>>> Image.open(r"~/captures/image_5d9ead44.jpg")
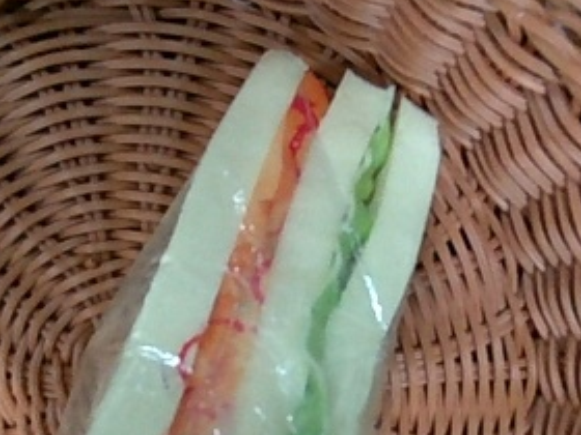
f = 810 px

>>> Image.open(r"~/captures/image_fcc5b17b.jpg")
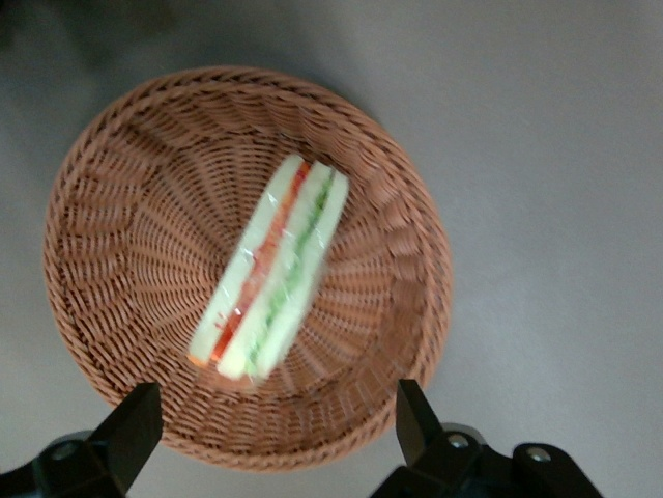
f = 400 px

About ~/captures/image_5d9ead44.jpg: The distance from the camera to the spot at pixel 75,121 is 21.7 centimeters.
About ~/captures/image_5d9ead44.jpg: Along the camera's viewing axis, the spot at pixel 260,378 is 14.4 centimeters out.
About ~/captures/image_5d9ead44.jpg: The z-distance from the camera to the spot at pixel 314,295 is 15.6 centimeters.
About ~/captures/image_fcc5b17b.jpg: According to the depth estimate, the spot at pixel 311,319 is 31.8 centimeters from the camera.
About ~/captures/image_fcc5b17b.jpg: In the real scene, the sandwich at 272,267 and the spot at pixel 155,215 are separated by 14.2 centimeters, point to point.
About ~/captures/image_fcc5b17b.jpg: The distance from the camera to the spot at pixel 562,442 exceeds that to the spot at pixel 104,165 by 5.7 centimeters.
